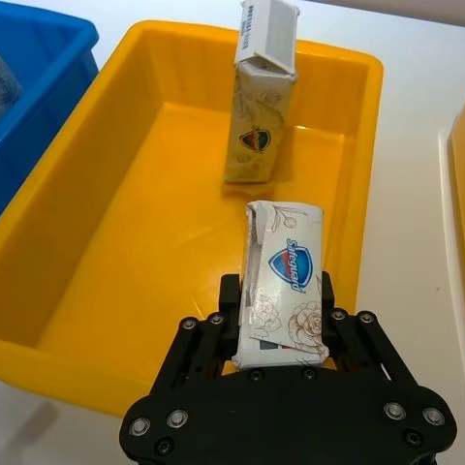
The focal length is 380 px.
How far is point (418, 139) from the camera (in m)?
0.31
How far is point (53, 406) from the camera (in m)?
0.21
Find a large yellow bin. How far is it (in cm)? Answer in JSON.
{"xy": [113, 246], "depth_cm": 25.9}
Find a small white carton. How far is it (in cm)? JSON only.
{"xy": [265, 75], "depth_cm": 19.7}
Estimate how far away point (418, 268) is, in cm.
26.0
